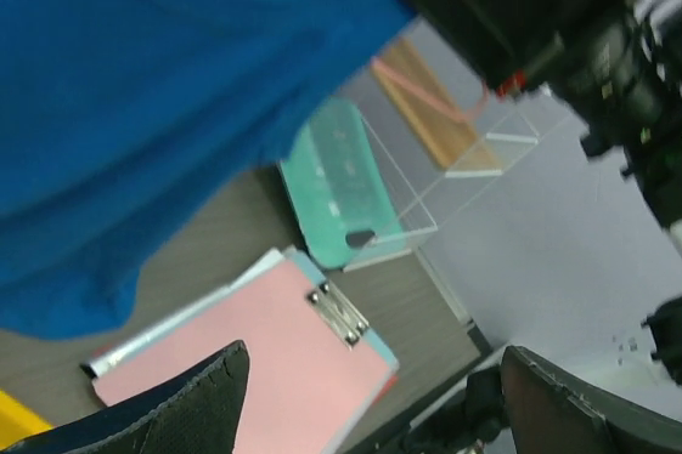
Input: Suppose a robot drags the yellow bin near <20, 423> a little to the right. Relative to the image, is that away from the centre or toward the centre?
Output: toward the centre
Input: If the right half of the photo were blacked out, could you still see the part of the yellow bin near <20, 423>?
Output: yes
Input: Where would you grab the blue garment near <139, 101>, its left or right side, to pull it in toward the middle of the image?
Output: right
